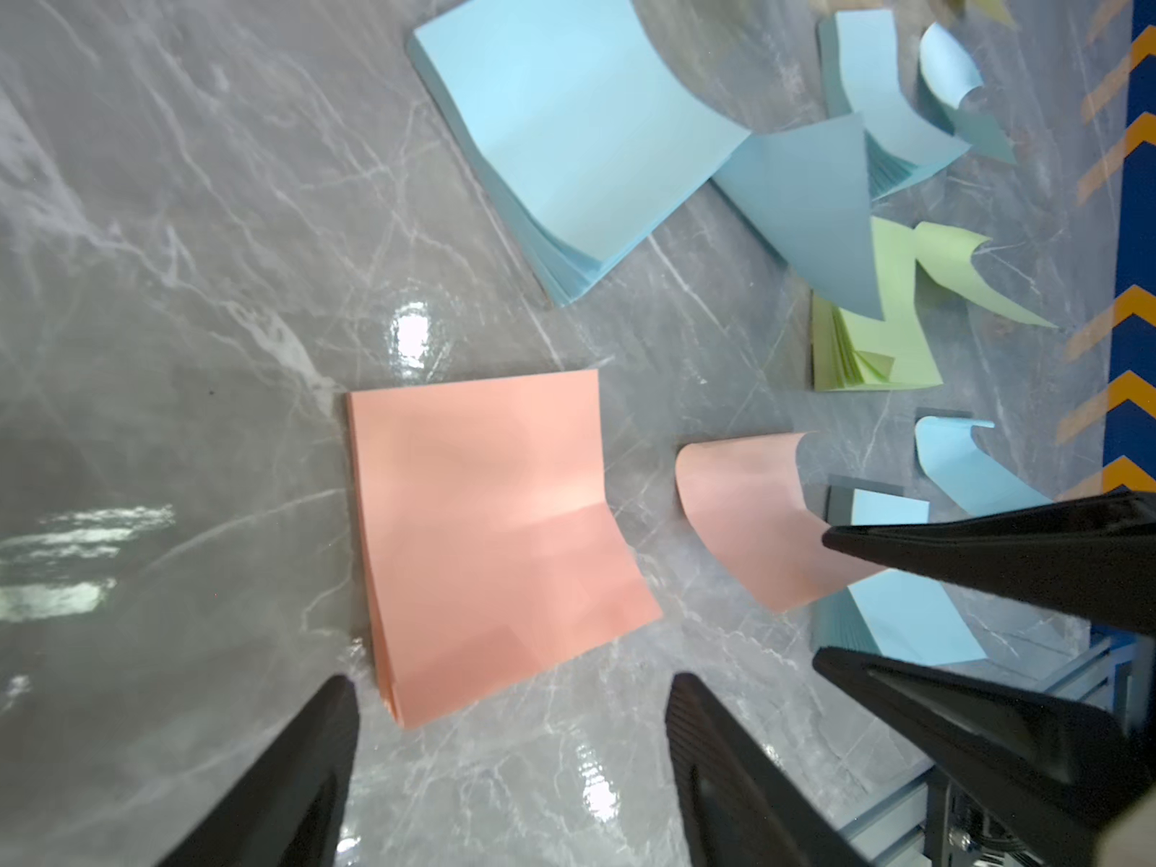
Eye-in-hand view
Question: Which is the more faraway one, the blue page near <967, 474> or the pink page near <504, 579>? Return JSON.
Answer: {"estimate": "blue page"}

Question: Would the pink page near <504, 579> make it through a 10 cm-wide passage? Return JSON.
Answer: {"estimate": true}

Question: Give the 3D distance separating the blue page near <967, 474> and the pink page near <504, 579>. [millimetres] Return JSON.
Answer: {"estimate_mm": 311}

